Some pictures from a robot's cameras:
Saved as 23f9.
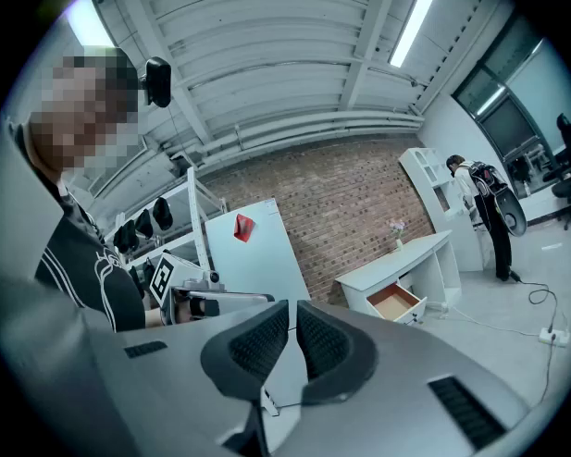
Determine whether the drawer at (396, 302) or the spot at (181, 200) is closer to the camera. The drawer at (396, 302).
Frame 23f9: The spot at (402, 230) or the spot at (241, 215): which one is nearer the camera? The spot at (241, 215).
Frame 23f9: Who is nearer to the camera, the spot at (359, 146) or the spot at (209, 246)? The spot at (209, 246).
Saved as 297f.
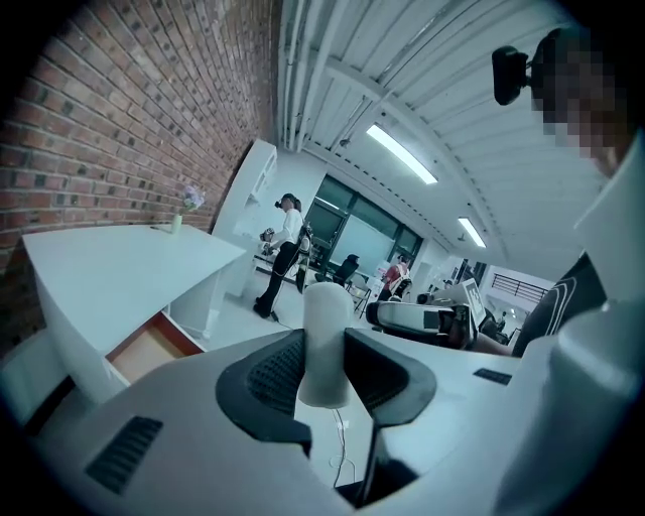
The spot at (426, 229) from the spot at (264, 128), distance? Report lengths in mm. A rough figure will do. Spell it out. Four thousand eight hundred twenty-five millimetres.
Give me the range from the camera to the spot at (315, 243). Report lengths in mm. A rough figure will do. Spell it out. Three thousand eight hundred sixty-three millimetres.
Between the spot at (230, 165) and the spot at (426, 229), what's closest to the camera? The spot at (230, 165).
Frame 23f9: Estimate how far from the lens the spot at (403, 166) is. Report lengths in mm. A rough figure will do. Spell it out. One thousand eight hundred fifty-three millimetres.
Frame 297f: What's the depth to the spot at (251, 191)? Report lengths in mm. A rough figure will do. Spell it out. One thousand seven hundred twenty-two millimetres.
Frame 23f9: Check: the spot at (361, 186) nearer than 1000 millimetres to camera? No.
